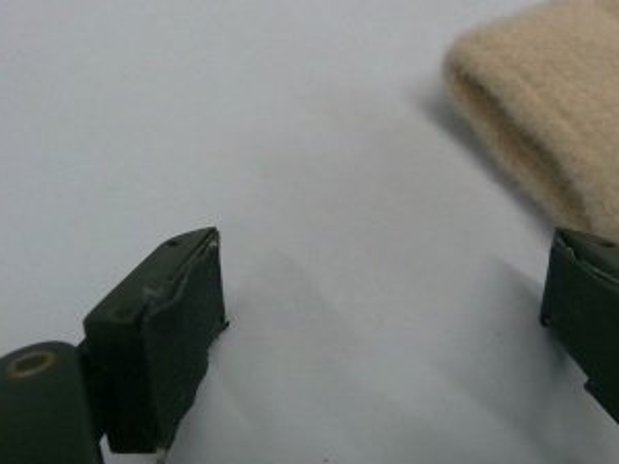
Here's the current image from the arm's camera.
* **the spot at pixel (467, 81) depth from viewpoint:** 122 mm.
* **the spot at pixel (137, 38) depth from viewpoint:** 160 mm.
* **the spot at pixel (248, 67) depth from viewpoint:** 148 mm.
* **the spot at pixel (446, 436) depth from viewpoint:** 91 mm.
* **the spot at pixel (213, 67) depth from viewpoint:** 149 mm.
